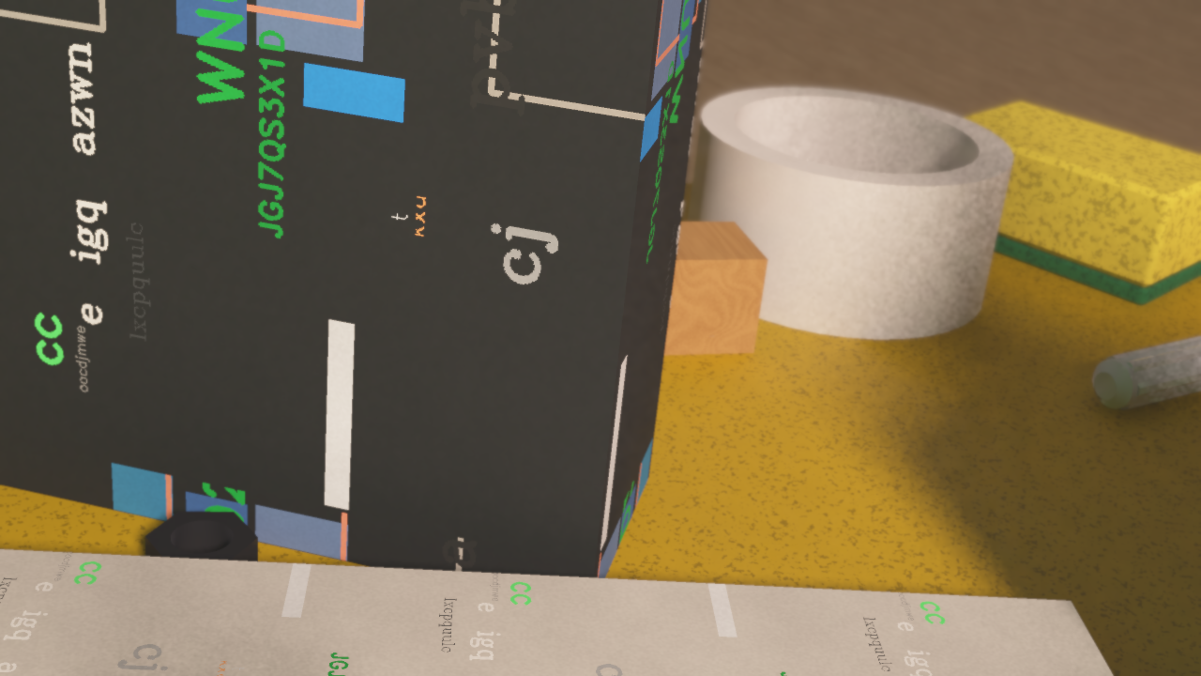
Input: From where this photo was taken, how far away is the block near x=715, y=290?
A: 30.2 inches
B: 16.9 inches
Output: B
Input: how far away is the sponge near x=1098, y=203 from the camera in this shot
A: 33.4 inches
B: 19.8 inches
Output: B
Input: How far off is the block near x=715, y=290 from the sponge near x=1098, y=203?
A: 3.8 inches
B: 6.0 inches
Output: B
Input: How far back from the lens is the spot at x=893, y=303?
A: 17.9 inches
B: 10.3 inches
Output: A
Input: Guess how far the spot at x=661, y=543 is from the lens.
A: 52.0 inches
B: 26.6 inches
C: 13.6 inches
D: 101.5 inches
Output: C
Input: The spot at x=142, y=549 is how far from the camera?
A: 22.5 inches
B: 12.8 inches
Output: B
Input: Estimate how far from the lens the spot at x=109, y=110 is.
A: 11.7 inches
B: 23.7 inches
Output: A
